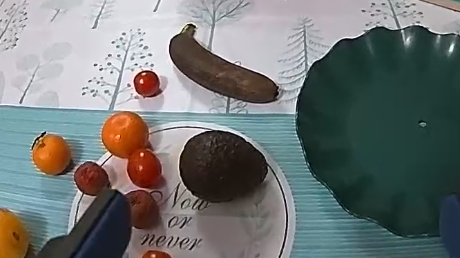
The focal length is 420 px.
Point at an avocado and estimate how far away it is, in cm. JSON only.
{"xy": [224, 166], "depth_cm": 31.1}
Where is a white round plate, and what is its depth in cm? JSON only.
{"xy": [232, 250], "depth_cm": 31.5}
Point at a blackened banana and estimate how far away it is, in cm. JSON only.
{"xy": [193, 60], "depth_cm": 41.6}
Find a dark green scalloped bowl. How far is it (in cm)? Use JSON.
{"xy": [412, 116], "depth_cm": 39.0}
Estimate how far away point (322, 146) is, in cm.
36.0
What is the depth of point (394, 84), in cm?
41.9
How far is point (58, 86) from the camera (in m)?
0.43
